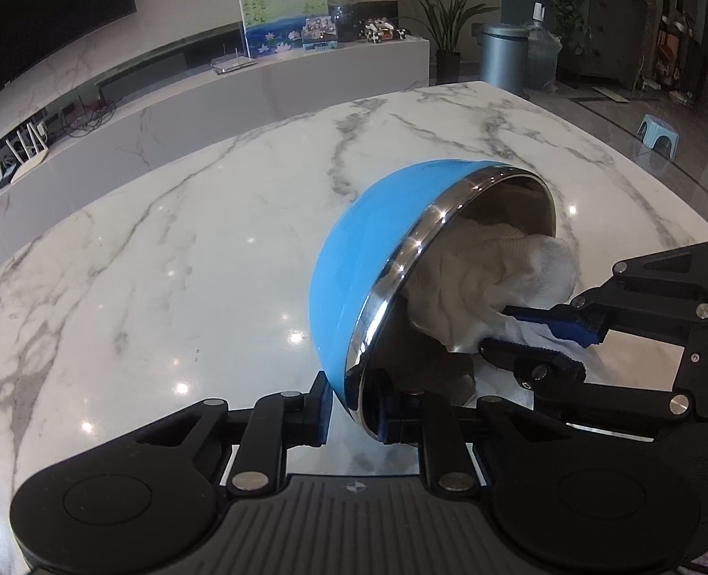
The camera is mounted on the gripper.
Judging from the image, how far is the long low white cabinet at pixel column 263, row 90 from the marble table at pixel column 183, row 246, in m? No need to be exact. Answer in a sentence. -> The long low white cabinet at pixel column 263, row 90 and the marble table at pixel column 183, row 246 are 1.17 metres apart.
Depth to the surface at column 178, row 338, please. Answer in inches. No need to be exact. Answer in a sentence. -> Looking through the camera, the surface at column 178, row 338 is about 9 inches away.
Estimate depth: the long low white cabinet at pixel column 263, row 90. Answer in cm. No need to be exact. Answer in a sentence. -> The distance from the camera to the long low white cabinet at pixel column 263, row 90 is 118 centimetres.
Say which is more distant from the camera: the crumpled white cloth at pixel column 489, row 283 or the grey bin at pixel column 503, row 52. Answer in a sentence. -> Measured from the camera, the farther of the crumpled white cloth at pixel column 489, row 283 and the grey bin at pixel column 503, row 52 is the grey bin.
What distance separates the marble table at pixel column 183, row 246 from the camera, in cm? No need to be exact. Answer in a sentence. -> The marble table at pixel column 183, row 246 has a depth from the camera of 29 centimetres.
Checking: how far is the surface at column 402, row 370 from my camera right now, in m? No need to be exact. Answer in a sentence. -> In camera coordinates, the surface at column 402, row 370 has a depth of 0.17 metres.
